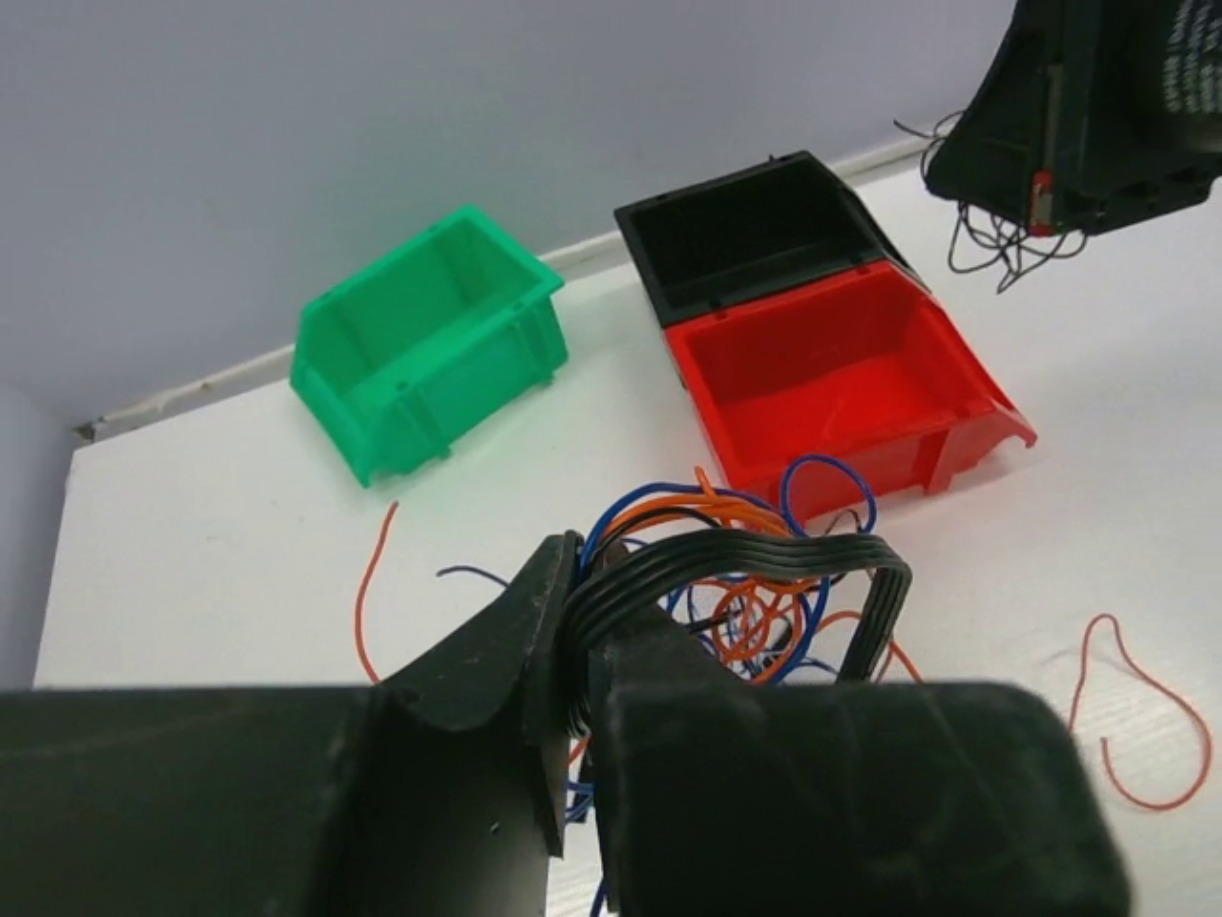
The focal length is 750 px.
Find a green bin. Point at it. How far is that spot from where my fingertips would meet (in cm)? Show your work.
Where the fingertips would meet: pixel (587, 550), depth ≈ 14.9 cm
Green bin: pixel (455, 352), depth ≈ 46.0 cm
Forward = object depth - fingertip depth = 46.0 - 14.9 = 31.1 cm
Right of the fingertips ≈ -9.3 cm
Down from the fingertips ≈ -8.8 cm
Total distance = sqrt(forward^2 + right^2 + down^2) = sqrt(31.1^2 + (-9.3)^2 + (-8.8)^2) = 33.6 cm
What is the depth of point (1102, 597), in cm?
38.9
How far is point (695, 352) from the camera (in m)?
0.45
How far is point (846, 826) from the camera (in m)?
0.03
